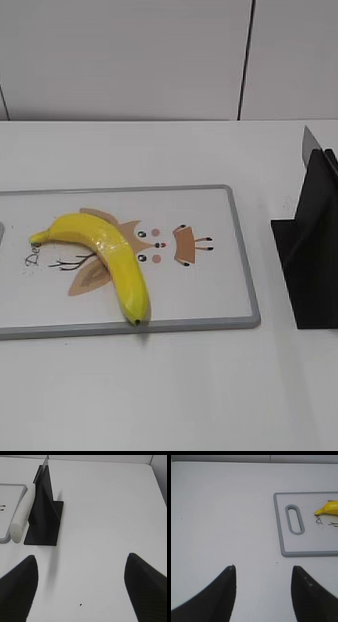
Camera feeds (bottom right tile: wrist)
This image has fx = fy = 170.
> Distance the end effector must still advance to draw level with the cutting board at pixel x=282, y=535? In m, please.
0.295 m
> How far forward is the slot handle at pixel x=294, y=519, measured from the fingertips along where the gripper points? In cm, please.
34.9 cm
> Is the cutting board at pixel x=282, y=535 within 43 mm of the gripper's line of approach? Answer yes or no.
No
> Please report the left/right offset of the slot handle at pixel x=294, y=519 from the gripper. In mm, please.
Right: 88 mm
